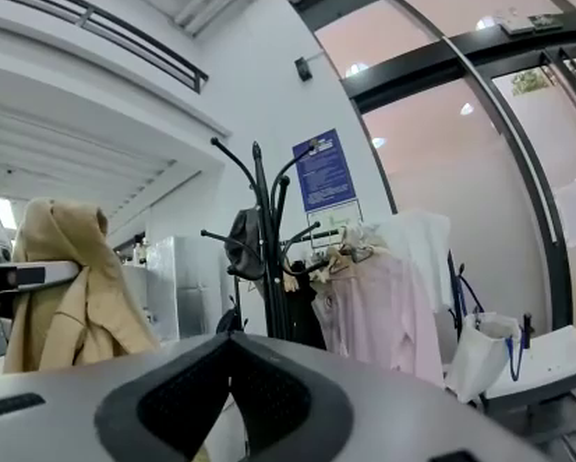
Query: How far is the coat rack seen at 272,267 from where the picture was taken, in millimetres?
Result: 516 mm
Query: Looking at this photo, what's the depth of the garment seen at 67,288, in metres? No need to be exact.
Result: 0.16 m
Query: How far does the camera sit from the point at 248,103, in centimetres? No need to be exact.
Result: 162 cm
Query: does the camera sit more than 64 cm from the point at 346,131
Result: yes
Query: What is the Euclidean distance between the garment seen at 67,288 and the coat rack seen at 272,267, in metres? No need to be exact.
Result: 0.42 m
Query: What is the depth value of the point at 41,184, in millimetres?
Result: 1355 mm
